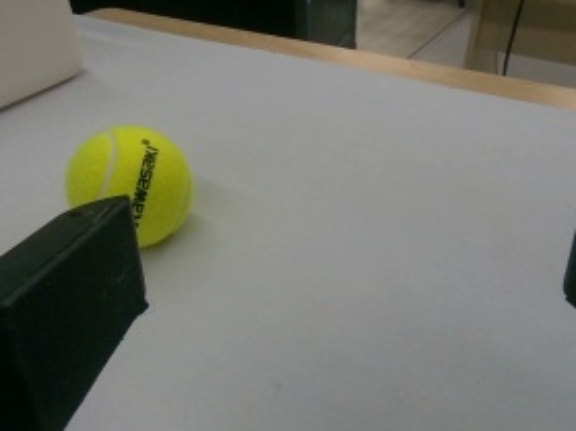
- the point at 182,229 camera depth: 276mm.
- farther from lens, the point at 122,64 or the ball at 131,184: The point at 122,64.
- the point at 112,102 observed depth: 421mm.
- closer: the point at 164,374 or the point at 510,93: The point at 164,374.
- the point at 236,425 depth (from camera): 181mm.
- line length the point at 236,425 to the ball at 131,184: 124mm.
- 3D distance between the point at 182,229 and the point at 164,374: 97mm.
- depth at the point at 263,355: 204mm.
